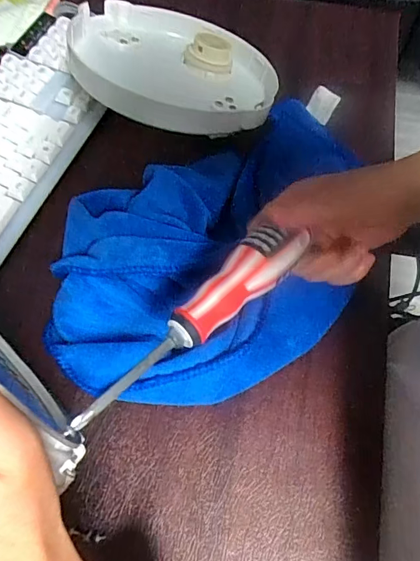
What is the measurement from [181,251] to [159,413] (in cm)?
12.4

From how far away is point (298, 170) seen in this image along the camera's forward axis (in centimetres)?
42.6

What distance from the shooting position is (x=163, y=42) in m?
0.515

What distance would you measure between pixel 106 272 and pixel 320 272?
15.6 cm

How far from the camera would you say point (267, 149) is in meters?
0.417

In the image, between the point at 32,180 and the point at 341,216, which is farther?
the point at 32,180

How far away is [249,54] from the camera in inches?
19.24

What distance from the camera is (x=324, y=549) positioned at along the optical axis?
29.5 centimetres

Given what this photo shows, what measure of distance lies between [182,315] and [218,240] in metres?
0.124

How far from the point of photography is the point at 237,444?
32.4 centimetres

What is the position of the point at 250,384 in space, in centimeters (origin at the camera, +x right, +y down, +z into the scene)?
(3.0, 7.6, 32.6)

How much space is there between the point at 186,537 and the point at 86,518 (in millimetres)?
68

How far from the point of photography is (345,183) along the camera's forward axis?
0.306 metres

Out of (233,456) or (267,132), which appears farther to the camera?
(267,132)

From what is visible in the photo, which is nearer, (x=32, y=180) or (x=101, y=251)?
(x=101, y=251)

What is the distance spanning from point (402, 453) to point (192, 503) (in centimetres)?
15.0

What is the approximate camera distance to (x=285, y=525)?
301 mm

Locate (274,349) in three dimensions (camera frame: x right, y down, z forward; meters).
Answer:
(0.049, 0.052, 0.337)

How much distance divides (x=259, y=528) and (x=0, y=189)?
351mm

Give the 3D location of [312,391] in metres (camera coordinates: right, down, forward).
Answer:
(0.079, 0.085, 0.339)

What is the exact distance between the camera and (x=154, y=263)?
0.331 m
